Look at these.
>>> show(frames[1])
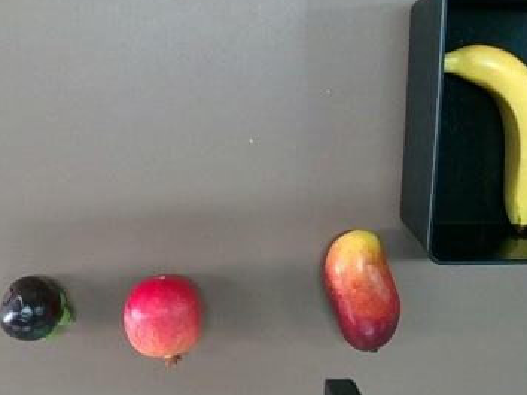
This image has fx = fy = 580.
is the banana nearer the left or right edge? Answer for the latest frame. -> right
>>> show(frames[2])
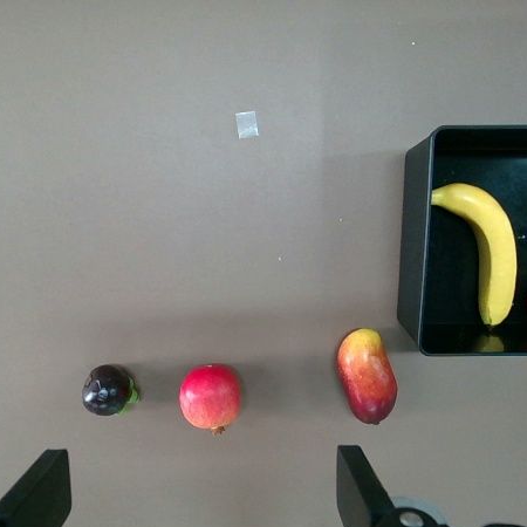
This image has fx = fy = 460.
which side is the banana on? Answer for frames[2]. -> right
